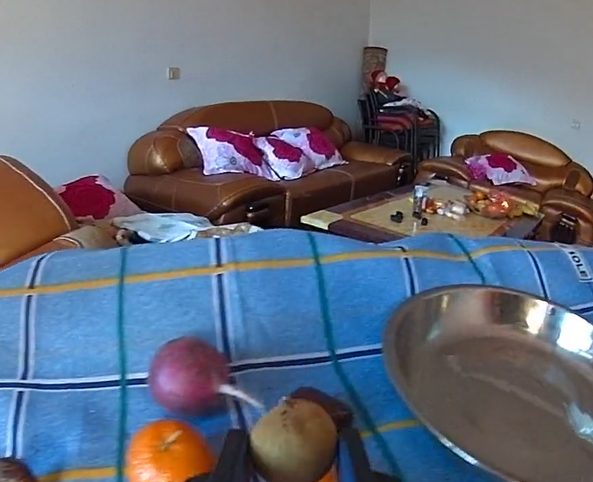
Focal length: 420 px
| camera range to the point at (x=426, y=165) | 133.6 inches |
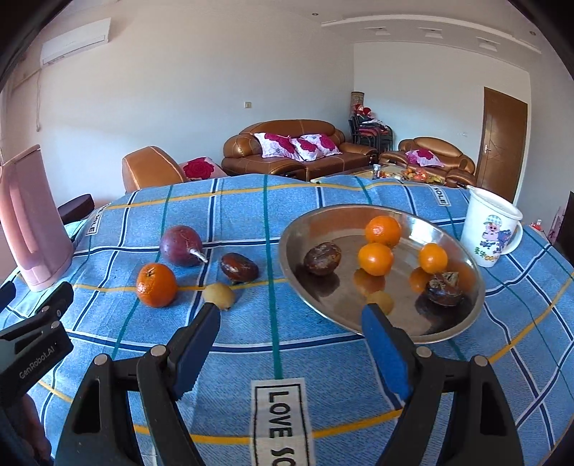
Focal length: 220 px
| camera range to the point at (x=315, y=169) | 87.9 inches |
